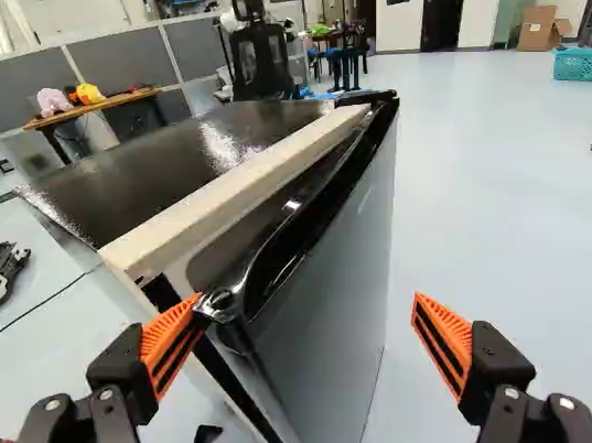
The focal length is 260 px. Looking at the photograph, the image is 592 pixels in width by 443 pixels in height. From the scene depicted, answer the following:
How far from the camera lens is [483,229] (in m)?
1.259

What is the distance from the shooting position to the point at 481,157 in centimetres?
187.5

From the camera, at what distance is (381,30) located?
23.159 feet

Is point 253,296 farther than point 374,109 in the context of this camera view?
No

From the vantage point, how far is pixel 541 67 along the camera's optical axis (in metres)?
3.767

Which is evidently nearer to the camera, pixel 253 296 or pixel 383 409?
pixel 253 296

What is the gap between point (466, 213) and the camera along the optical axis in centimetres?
137.8

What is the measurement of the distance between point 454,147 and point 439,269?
142.1cm

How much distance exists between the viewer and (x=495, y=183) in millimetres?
1572

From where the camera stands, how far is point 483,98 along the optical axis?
9.711ft

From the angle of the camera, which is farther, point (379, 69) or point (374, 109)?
point (379, 69)

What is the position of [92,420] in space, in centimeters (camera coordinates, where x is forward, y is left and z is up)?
(9.9, 8.1, -7.9)

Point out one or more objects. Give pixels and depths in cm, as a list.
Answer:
- teal basket (583, 65): 279.6 cm

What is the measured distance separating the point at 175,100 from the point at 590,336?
3.527m

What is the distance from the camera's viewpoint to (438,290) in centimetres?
100.0

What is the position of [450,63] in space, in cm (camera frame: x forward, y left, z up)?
(493.9, -285.1, 290.9)

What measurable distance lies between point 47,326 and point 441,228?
1.960 metres

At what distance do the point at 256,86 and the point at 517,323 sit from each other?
191.8cm
